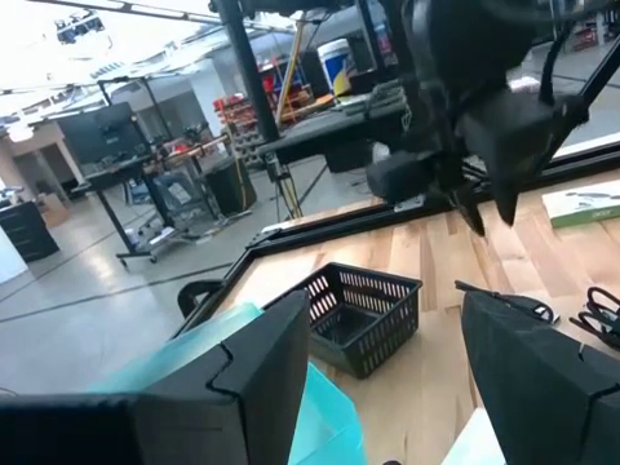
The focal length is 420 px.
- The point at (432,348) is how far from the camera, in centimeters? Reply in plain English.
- The point at (432,348) lies at roughly 48.7 centimeters from the camera.
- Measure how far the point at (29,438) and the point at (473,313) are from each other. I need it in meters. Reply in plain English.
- The straight-line distance between the point at (29,438) and the point at (473,313) is 0.086 meters.
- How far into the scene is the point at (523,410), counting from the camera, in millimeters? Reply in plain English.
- From the viewpoint of this photo, the point at (523,410) is 73 millimeters away.
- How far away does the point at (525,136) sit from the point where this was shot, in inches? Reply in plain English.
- Seen from the camera, the point at (525,136) lies at a depth of 10.3 inches.
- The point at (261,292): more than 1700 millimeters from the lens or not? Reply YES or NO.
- NO
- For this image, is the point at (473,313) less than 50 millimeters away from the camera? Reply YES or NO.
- NO
